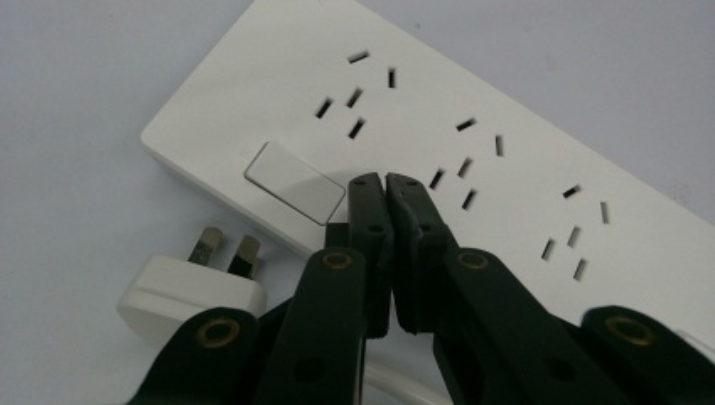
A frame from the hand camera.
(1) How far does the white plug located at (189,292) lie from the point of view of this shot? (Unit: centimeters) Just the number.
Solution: 9.3
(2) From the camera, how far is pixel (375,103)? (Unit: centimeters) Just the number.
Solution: 12.3
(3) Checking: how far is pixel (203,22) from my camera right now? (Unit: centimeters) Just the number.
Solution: 14.7
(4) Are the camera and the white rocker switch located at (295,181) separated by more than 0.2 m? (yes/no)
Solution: no
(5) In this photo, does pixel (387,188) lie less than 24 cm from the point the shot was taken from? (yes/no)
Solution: yes
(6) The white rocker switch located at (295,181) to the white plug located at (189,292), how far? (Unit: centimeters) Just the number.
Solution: 4.3
